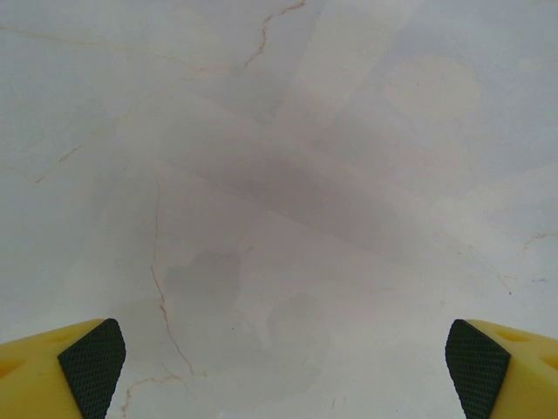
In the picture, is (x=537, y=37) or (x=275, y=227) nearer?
(x=275, y=227)

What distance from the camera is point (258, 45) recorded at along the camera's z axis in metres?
0.18

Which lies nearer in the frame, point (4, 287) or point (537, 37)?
point (4, 287)

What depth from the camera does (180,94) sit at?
163 millimetres

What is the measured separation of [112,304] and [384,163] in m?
0.14

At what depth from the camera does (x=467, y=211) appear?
0.606ft

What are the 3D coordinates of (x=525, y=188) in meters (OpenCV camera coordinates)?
(0.142, -0.012, 0.196)

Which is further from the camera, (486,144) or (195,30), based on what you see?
(486,144)

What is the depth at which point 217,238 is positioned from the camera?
0.15 metres

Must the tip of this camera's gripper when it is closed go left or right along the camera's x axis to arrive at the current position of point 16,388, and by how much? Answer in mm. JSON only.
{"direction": "left", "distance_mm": 47}

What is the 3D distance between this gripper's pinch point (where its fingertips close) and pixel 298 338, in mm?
65

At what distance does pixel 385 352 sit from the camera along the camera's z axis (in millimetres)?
161

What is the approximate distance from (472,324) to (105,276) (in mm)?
134

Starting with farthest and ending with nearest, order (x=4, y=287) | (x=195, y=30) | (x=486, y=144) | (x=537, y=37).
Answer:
(x=537, y=37), (x=486, y=144), (x=195, y=30), (x=4, y=287)

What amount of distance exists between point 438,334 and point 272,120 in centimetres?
13.4

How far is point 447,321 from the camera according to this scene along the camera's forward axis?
0.558 feet

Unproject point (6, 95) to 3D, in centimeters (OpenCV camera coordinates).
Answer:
(-11.9, -4.9, 14.7)

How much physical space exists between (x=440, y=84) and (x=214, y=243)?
0.16 meters

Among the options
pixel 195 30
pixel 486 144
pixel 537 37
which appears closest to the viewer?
pixel 195 30

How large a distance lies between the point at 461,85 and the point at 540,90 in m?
0.06

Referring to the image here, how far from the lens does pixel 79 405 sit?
0.08 m

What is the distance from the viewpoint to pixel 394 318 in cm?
16.5

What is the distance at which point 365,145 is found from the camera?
7.05 inches

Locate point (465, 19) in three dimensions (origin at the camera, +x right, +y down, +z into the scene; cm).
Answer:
(11.6, -11.8, 21.1)

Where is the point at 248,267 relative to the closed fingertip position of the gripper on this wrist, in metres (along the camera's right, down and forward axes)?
(-0.016, -0.008, 0.062)

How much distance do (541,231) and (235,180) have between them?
0.17 meters

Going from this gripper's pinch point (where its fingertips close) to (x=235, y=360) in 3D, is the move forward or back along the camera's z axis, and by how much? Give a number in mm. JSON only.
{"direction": "forward", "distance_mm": 54}
